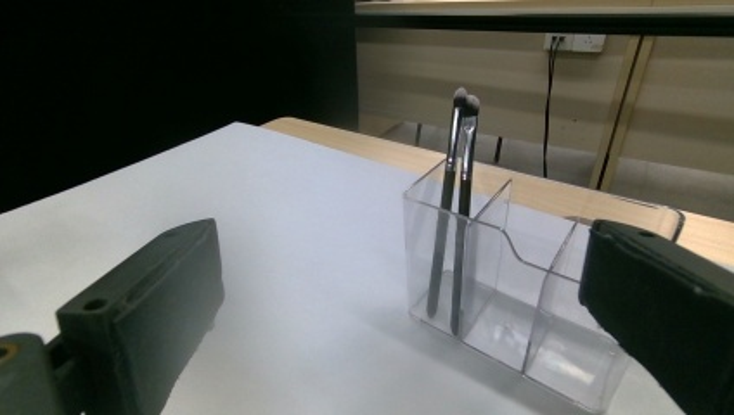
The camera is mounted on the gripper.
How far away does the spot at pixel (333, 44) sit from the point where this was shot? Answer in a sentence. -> Along the camera's viewing axis, the spot at pixel (333, 44) is 1236 mm out.
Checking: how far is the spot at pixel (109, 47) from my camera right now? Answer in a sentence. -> From the viewpoint of this photo, the spot at pixel (109, 47) is 752 mm away.
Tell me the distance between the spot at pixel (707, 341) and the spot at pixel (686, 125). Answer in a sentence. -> The vector from the spot at pixel (707, 341) to the spot at pixel (686, 125) has a length of 1424 mm.
